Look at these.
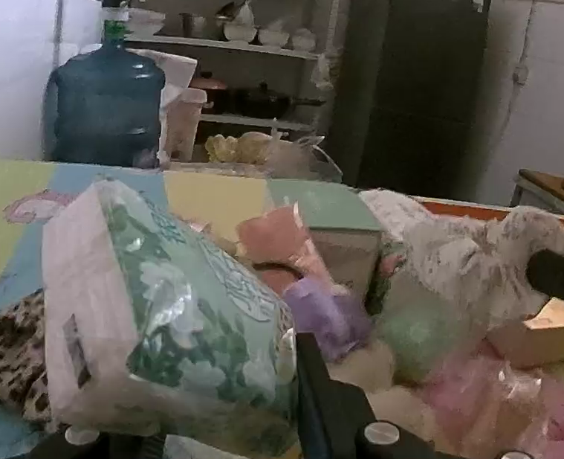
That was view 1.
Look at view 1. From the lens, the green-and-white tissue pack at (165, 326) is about sixty-eight millimetres away.
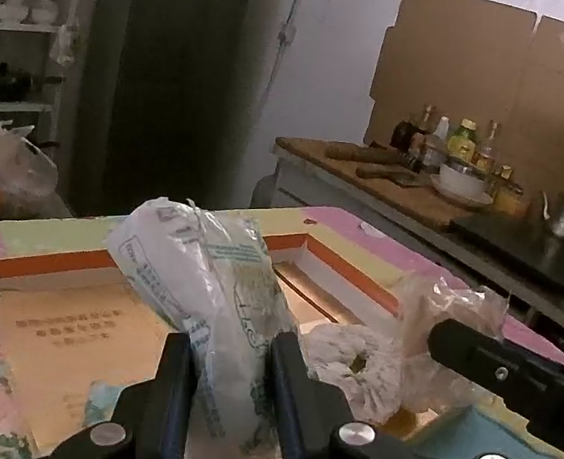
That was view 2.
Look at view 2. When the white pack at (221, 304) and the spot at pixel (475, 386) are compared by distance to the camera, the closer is the white pack at (221, 304).
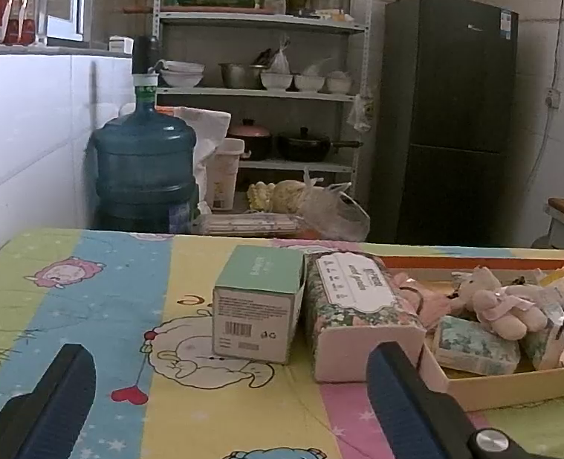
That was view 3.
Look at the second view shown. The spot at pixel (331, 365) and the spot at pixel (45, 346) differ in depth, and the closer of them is the spot at pixel (45, 346).
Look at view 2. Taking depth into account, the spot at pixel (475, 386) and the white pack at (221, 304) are one hundred forty-three millimetres apart.
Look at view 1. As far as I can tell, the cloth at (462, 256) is one hundred ninety-seven millimetres from the camera.
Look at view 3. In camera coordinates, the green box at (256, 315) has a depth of three hundred forty-nine millimetres.
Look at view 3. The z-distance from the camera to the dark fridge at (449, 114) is one thousand nine hundred sixty-five millimetres.
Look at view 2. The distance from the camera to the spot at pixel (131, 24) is one thousand six hundred nineteen millimetres.
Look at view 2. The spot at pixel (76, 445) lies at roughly seventy millimetres from the camera.
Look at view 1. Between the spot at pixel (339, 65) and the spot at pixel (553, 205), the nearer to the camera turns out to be the spot at pixel (553, 205).
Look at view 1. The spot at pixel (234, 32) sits one thousand eight hundred eighty-four millimetres from the camera.
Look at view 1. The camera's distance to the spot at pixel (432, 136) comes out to two thousand eighty-five millimetres.
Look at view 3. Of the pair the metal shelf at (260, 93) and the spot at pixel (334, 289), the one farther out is the metal shelf at (260, 93).
